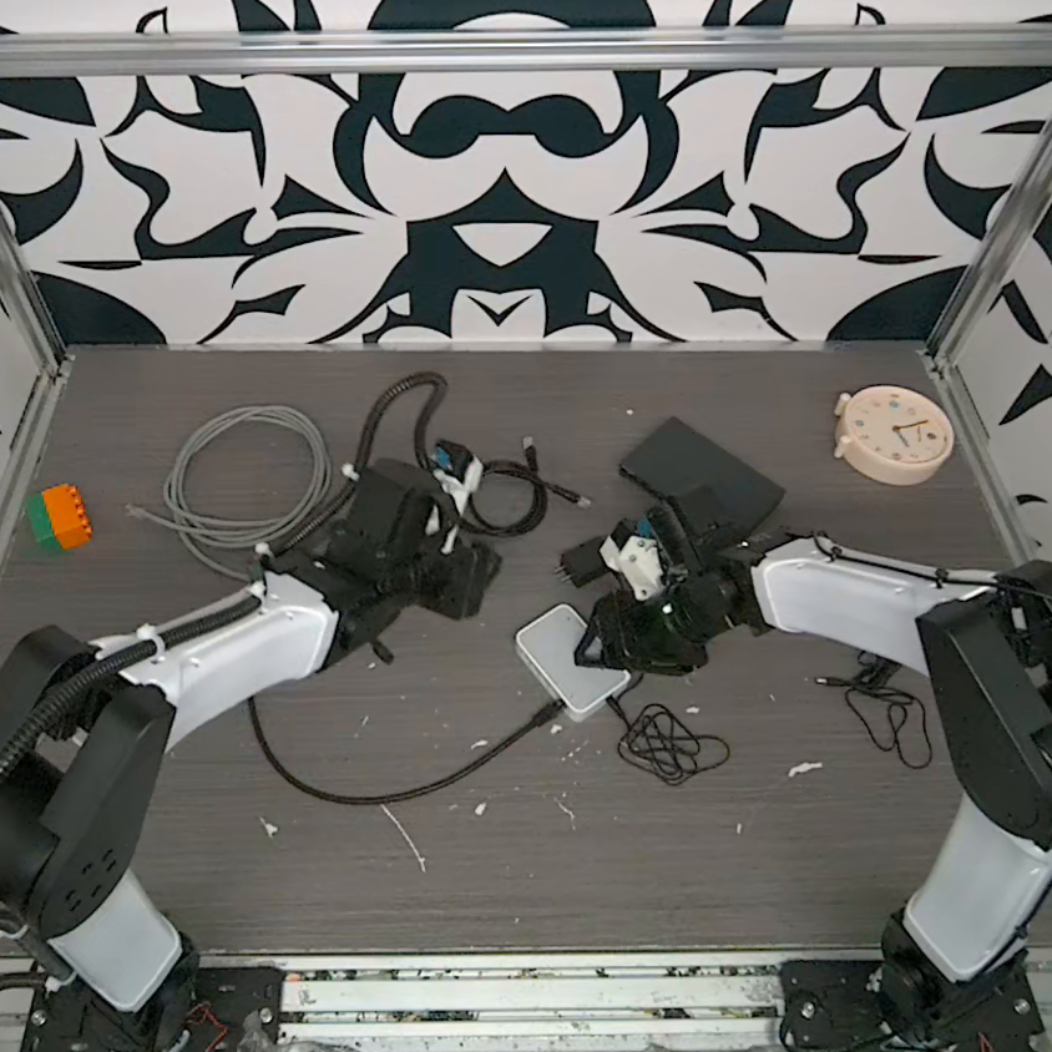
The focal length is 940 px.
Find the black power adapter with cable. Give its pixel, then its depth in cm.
(655, 737), 90.2 cm
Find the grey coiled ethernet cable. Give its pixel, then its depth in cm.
(192, 454), 111.8 cm
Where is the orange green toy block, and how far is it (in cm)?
(57, 516), 104.1 cm
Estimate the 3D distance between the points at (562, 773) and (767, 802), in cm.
18.9
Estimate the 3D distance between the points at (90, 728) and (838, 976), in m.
0.655
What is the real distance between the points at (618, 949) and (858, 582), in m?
0.400
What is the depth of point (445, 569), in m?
0.816
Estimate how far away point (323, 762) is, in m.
0.891
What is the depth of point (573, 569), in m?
1.014
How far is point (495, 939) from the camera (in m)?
0.795
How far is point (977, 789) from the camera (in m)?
0.525
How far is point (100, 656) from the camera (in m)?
0.500
